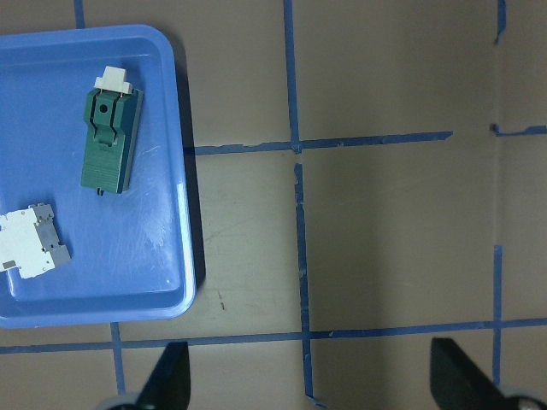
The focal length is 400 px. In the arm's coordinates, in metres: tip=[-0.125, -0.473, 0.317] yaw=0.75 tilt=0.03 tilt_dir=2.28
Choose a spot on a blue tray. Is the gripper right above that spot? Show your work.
Blue tray: pixel (130, 269)
Going straight down, the gripper lands at: (287, 232)
Offset right in the picture ≈ -0.194 m
Offset up in the picture ≈ -0.043 m
Picture right, in the arm's axes = (cos(yaw), sin(yaw)) = (cos(0.75), sin(0.75)) = (0.732, 0.682)
Picture up, in the arm's axes = (-sin(yaw), cos(yaw)) = (-0.682, 0.732)
Move = offset right × picture right + offset up × picture up = -0.194 × (0.732, 0.682) + (-0.043) × (-0.682, 0.732) = (-0.113, -0.164) m
Goal = tip + move = (-0.125, -0.473) + (-0.113, -0.164) = (-0.238, -0.637) m
Length of the move = √((-0.113)² + (-0.164)²) = 0.199 m
Lined up (within 0.02 m)? 0.199 ≥ 0.02, so no
